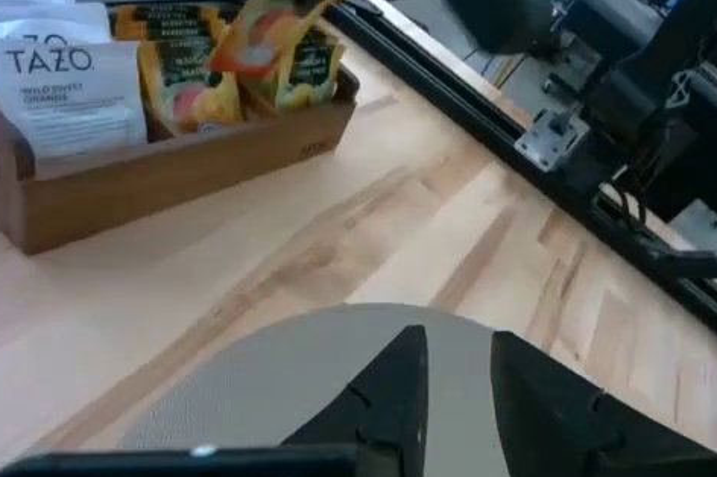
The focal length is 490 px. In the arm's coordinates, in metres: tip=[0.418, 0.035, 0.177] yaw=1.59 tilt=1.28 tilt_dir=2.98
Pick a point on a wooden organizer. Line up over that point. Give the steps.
Wooden organizer: pixel (128, 183)
Where the gripper would land: below the image
Offset right in the image ~ -0.118 m
Offset up in the image ~ 0.156 m
Image right, in the arm's axes = (cos(yaw), sin(yaw)) = (cos(1.59), sin(1.59)) = (-0.019, 1.000)
Image up, in the arm's axes = (-sin(yaw), cos(yaw)) = (-1.000, -0.019)
Move = offset right * image right + offset up * image up = -0.118 * (-0.019, 1.000) + 0.156 * (-1.000, -0.019) = (-0.154, -0.121) m
New position = tip + move = (0.418, 0.035) + (-0.154, -0.121) = (0.264, -0.086) m
Distance to move = sqrt((-0.154)**2 + (-0.121)**2) = 0.196 m
Lined up before the move (within 0.02 m)? 0.196 >= 0.02, so no
